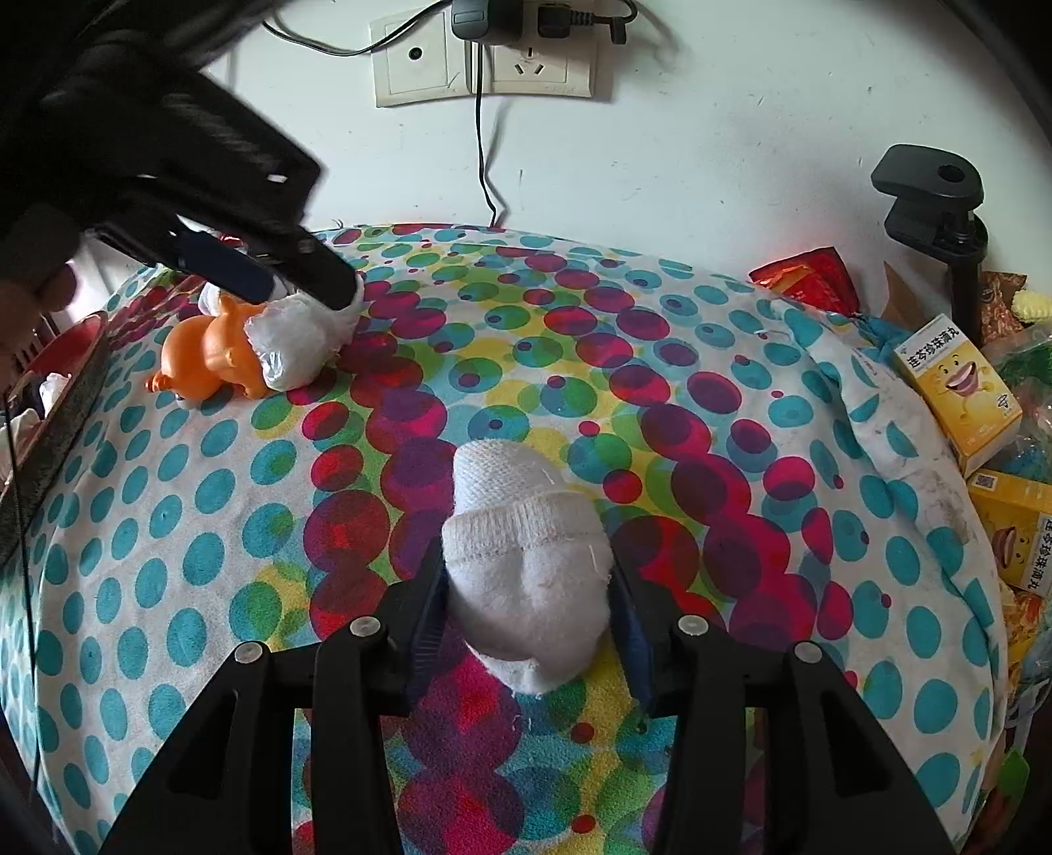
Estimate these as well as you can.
Input: When rendering a z-buffer whose values increase with distance from the camera, which has the smaller value, the white sock at pixel x=527, y=547 or the orange toy pig at pixel x=206, y=351?
Output: The white sock
Input: If the white sock at pixel x=527, y=547 is pushed straight away from the orange toy pig at pixel x=206, y=351, which way does the white sock at pixel x=527, y=547 slide in the image, right or left?
Output: Right
Input: If this photo were rotated 90 degrees counterclockwise, would the white sock at pixel x=527, y=547 end up above or below the orange toy pig at pixel x=206, y=351?
Output: Above
Input: Turning the picture 90 degrees clockwise into portrait, which half would hold the dotted cloth at pixel x=757, y=464, the bottom or top?
Output: Bottom
Input: If you swept your gaze across the photo from one side edge to the other, which edge, right or left, should you start from to reach the dotted cloth at pixel x=757, y=464 as early as possible?
Output: Right
Input: If this image were a map with north pointing down, which of the white sock at pixel x=527, y=547 or the orange toy pig at pixel x=206, y=351 would lie further north?
Output: The white sock
